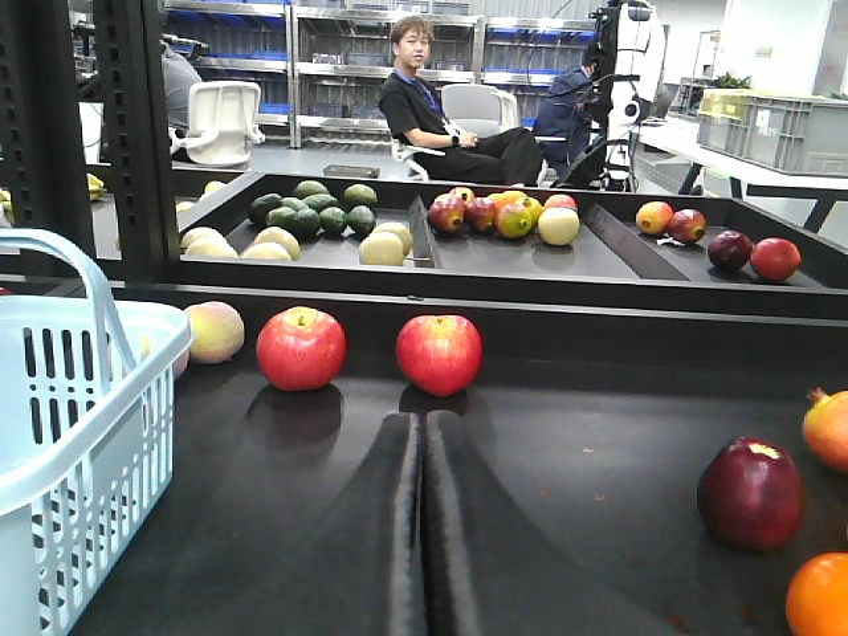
<question>Looking at a transparency of this image from its reverse side, is the orange at <816, 596> to the left or right?
[A] right [B] left</question>
<answer>B</answer>
<question>If the handle at <43, 241> slid into the orange at <816, 596>, which way would the orange at <816, 596> get knocked from the camera's view, left or right?
[A] right [B] left</question>
<answer>A</answer>
<question>Suppose the handle at <43, 241> and a cup placed at the exact middle of the image trade positions. Which way does the handle at <43, 241> travel, left or right?
[A] right [B] left</question>
<answer>A</answer>
